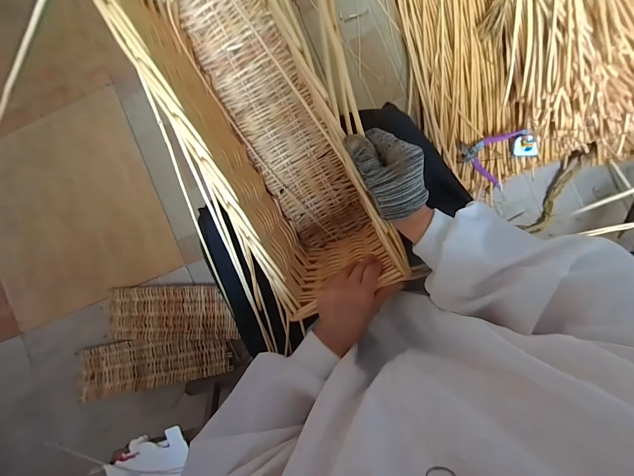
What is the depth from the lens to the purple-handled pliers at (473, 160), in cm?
75.7
